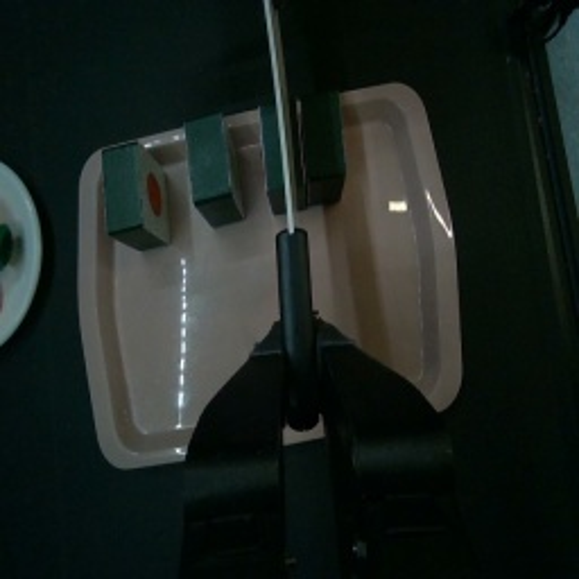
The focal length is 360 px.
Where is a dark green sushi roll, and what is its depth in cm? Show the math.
Location: (222, 170)
Endpoints: (190, 175), (235, 167)
Apparent size = √((235 − 190)² + (175 − 167)²) = 46 px
True size ≈ 2.4 cm
Distance = focal length × true size / apparent size = 360 × 2.4 / 46 = 18.8 cm
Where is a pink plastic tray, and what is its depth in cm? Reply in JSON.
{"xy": [385, 340], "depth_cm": 20.8}
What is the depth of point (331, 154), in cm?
17.8
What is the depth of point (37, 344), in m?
0.223
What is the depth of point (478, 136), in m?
0.210
